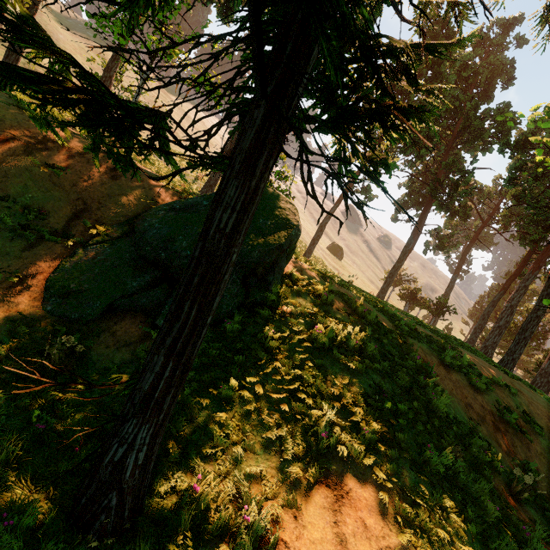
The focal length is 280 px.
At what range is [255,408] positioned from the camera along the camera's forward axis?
4.91 m

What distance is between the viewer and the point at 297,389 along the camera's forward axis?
546cm

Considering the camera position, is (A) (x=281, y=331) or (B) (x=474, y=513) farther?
(A) (x=281, y=331)

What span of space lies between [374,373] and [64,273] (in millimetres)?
7258

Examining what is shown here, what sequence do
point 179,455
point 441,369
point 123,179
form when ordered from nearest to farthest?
point 179,455
point 123,179
point 441,369

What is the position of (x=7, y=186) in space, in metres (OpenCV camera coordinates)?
(-6.16, -2.05, 6.32)

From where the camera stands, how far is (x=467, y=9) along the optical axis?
7.98 ft

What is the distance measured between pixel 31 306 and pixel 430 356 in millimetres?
11833

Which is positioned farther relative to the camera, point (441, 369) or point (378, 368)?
point (441, 369)

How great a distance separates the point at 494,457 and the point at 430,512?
5.39 meters

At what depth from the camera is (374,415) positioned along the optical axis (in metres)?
5.32

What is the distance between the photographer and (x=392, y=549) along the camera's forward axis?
3467 mm

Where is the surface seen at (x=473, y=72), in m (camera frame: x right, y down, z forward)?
(18.58, -18.98, 25.80)

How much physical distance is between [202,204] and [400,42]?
19.6 ft

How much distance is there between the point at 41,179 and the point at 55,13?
70.2 m

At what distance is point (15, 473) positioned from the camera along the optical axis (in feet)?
9.18

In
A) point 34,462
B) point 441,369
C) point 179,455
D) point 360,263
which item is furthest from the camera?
point 360,263

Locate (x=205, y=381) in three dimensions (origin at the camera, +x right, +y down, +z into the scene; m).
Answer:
(-1.28, 1.96, 5.07)

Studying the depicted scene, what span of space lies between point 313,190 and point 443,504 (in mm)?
5022

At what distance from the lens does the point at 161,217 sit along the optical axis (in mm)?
7258

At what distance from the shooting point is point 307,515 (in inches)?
142

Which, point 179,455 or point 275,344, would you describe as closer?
point 179,455

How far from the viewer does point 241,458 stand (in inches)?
161
